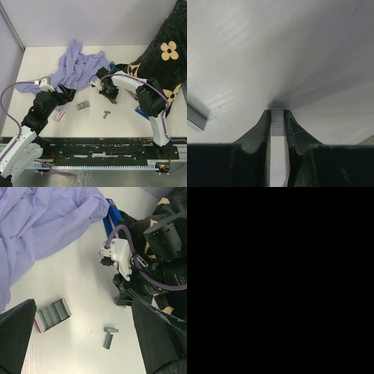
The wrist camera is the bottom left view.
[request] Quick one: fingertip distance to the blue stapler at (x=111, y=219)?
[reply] 0.393 metres
